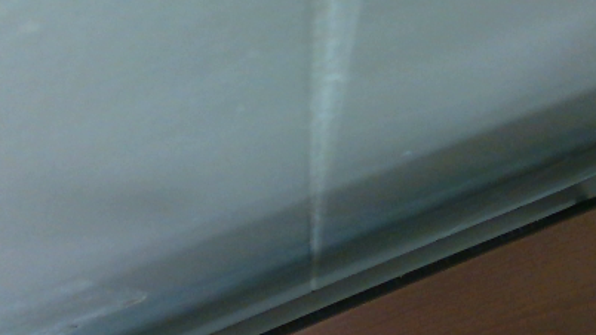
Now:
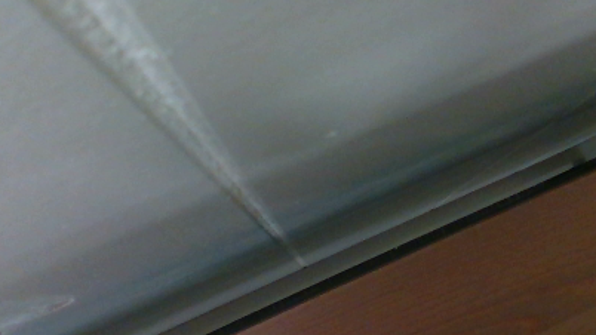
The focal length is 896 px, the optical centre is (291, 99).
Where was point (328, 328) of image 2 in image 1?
[369, 334]
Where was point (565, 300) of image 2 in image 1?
[586, 316]
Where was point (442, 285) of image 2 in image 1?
[474, 299]
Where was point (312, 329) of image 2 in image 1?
out of view
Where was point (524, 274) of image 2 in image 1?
[549, 292]
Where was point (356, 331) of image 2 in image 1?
out of view
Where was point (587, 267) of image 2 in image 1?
out of view
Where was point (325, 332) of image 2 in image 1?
out of view
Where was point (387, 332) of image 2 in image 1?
out of view
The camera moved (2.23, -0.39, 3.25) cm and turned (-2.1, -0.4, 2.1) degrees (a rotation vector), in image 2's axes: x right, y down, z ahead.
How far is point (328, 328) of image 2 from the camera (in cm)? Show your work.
Same point in image 1: (369, 334)
Lens distortion: small
Without the rotation = (369, 334) rotated by (2.1, 0.4, -2.1) degrees = (382, 296)
Shift in x = 382 - 328 = 54 px
Pixels from centre = 382 - 291 = 91 px
Depth = (focal length * move right - pixels from centre * move ahead) / shift = (896 * 2.23 - 91 * 3.25) / 54 = (1998.08 - 295.75) / 54 = 1702.33 / 54 = 31.5 cm
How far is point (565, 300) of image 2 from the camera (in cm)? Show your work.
Same point in image 1: (586, 316)
Lens distortion: small
Without the rotation = (586, 316) rotated by (2.1, 0.4, -2.1) degrees = (598, 271)
Shift in x = 598 - 565 = 33 px
Pixels from centre = 598 - 291 = 307 px
Depth = (focal length * move right - pixels from centre * move ahead) / shift = (896 * 2.23 - 307 * 3.25) / 33 = (1998.08 - 997.75) / 33 = 1000.33 / 33 = 30.3 cm
